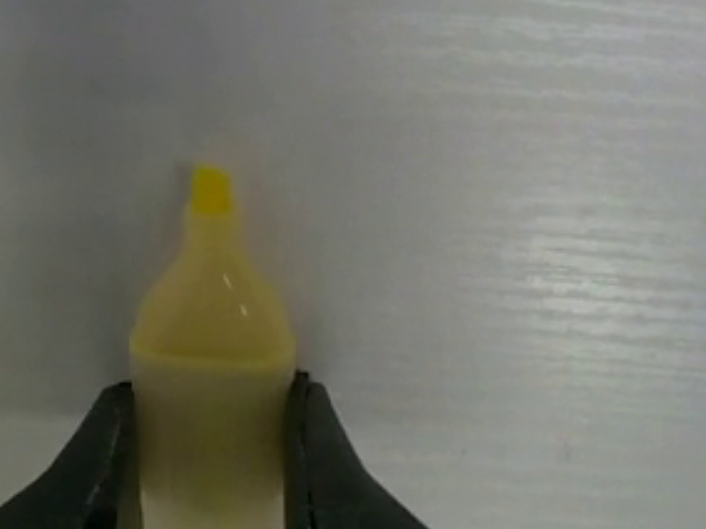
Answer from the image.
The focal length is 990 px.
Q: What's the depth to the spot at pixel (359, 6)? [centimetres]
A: 12.6 cm
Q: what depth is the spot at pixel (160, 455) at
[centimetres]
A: 14.4 cm
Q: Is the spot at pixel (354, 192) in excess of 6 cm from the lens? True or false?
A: true
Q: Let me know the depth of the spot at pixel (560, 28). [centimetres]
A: 12.9 cm
